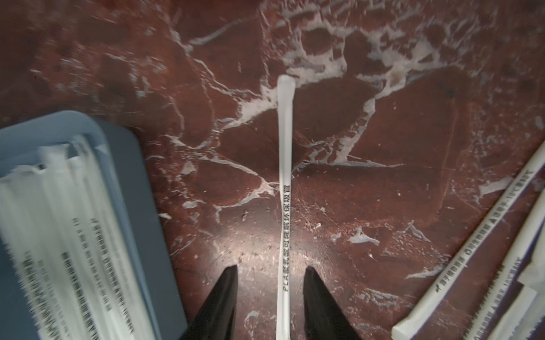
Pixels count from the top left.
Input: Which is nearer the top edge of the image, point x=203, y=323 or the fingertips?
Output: The fingertips are nearer the top of the image than point x=203, y=323.
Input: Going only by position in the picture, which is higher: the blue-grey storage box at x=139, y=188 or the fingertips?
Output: In the picture, the blue-grey storage box at x=139, y=188 appears higher than the fingertips.
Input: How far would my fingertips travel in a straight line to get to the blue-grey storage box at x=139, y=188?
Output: Close to 5.5 inches.
